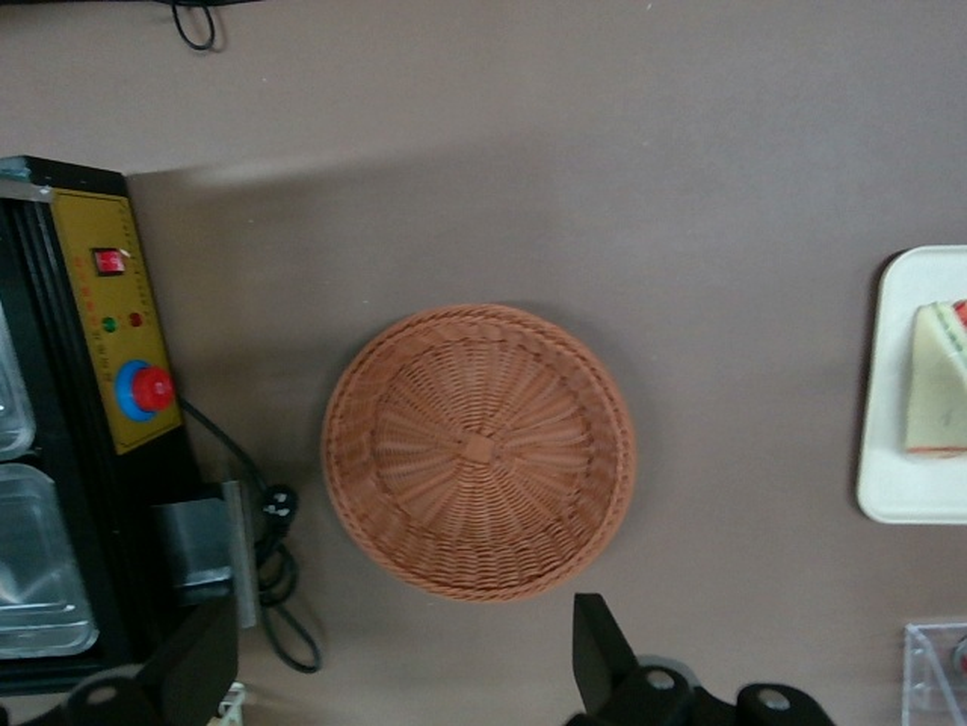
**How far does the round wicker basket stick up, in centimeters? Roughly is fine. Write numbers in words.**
six centimetres

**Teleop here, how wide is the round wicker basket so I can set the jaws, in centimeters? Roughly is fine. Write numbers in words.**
twenty-nine centimetres

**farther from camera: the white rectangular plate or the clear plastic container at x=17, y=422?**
the white rectangular plate

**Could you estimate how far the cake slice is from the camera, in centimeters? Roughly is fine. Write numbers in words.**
fifty-four centimetres

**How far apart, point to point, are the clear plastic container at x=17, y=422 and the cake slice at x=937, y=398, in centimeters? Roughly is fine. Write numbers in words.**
eighty centimetres

